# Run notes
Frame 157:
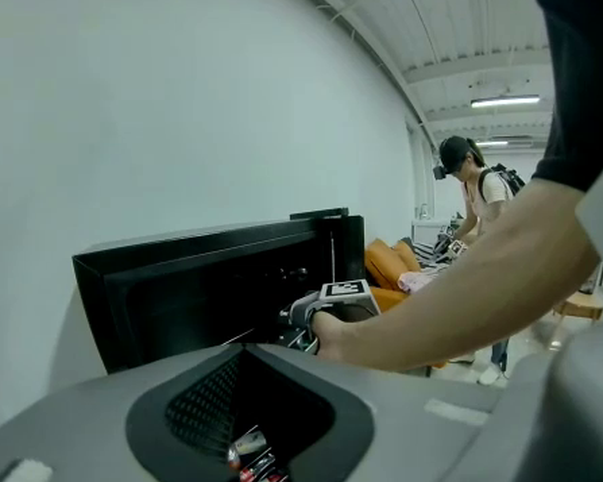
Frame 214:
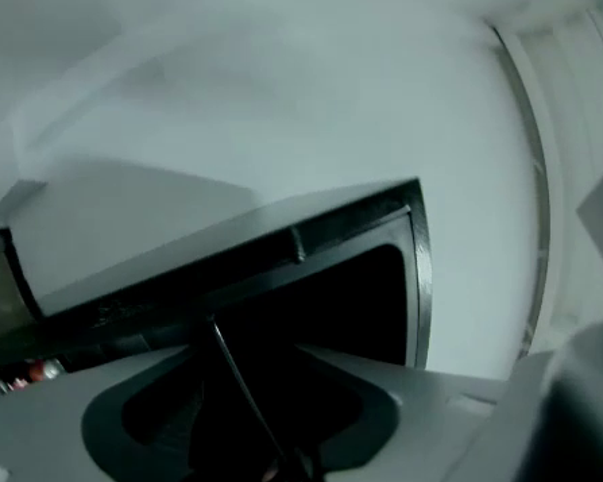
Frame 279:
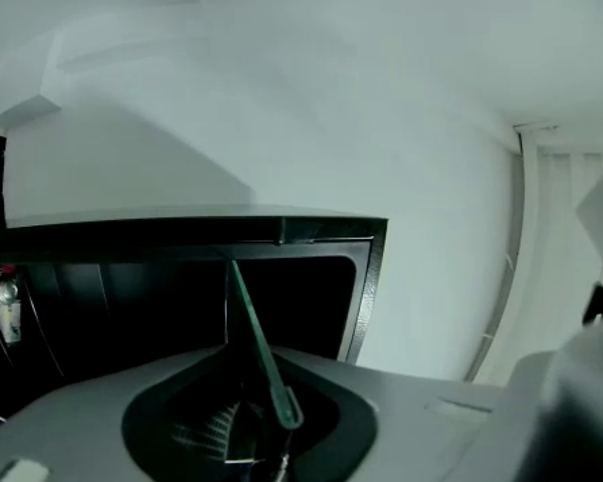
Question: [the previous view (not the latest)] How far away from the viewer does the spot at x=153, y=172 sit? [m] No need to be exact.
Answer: 0.41 metres

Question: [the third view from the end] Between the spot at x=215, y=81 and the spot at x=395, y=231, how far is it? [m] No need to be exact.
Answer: 2.08 metres

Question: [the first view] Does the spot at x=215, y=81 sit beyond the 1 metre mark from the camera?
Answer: nope

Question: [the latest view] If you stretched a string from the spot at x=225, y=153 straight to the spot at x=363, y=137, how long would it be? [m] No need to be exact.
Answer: 0.43 metres

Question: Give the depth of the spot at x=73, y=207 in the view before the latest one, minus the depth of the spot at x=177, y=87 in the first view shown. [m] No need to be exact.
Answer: -0.13 metres

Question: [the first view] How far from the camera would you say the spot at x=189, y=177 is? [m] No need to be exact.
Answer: 0.52 metres

